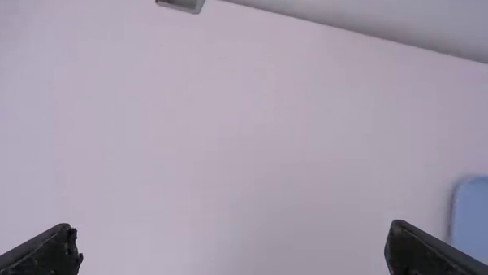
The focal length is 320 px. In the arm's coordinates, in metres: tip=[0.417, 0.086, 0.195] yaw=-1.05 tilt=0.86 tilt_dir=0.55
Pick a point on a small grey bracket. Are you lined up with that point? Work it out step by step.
Small grey bracket: pixel (181, 2)
Where the gripper would land if lowered vertically: (241, 255)
Offset right in the picture ≈ -0.075 m
Offset up in the picture ≈ 0.321 m
Picture right, in the arm's axes = (cos(yaw), sin(yaw)) = (cos(-1.05), sin(-1.05)) = (0.498, -0.867)
Picture up, in the arm's axes = (-sin(yaw), cos(yaw)) = (0.867, 0.498)
Move = offset right × picture right + offset up × picture up = -0.075 × (0.498, -0.867) + 0.321 × (0.867, 0.498) = (0.241, 0.225) m
Goal = tip + move = (0.417, 0.086) + (0.241, 0.225) = (0.658, 0.311) m
Length of the move = √(0.241² + 0.225²) = 0.330 m
Lined up (within 0.02 m)? 0.330 ≥ 0.02, so no
